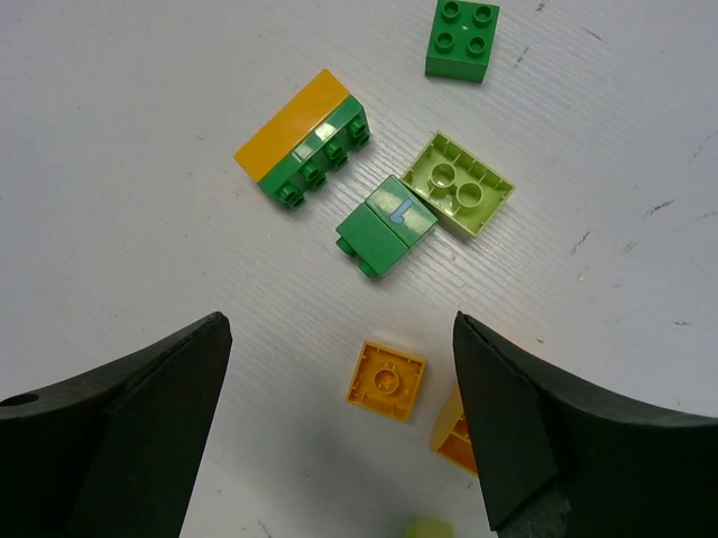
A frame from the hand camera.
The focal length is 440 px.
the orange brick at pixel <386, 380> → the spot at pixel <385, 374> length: 3 mm
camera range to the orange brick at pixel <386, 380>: 223 mm
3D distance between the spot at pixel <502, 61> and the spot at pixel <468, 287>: 124 mm
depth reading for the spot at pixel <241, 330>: 247 mm
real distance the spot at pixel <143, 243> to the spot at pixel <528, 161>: 222 mm
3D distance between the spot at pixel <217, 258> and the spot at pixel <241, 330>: 43 mm
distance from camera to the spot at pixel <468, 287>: 234 mm
